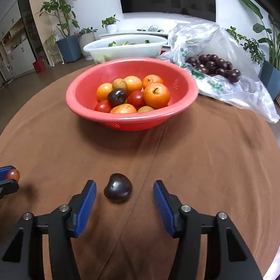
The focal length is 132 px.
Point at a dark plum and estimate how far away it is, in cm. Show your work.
Position in the image: (118, 190)
Opposite edges: (112, 202), (125, 175)
Size in the image = sqrt((125 - 112)^2 + (202 - 175)^2) = 30 px
Real size: about 3.0 cm
Depth = focal length * real size / size in the image = 132 * 3.0 / 30 = 13.2 cm
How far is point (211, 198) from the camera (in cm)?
12.0
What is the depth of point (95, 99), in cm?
22.2
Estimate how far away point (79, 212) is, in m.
0.08
